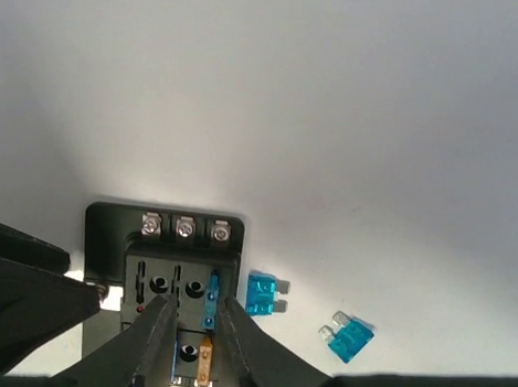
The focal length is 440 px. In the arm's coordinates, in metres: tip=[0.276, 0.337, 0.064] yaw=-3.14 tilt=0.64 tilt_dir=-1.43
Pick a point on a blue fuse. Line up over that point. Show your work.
Blue fuse: pixel (352, 334)
Spot straight below the gripper: (195, 281)
Offset right in the image ≈ 0.068 m
Offset up in the image ≈ -0.029 m
Image right, in the arm's axes = (cos(yaw), sin(yaw)) = (cos(-3.14), sin(-3.14)) = (-1.000, -0.002)
Image up, in the arm's axes = (-sin(yaw), cos(yaw)) = (0.002, -1.000)
Move = offset right × image right + offset up × image up = 0.068 × (-1.000, -0.002) + (-0.029) × (0.002, -1.000) = (-0.068, 0.029) m
Goal = tip + move = (0.276, 0.337) + (-0.068, 0.029) = (0.208, 0.366) m
Distance to move = √((-0.068)² + 0.029²) = 0.074 m
Already lined up (within 0.02 m)? 0.074 ≥ 0.02, so no
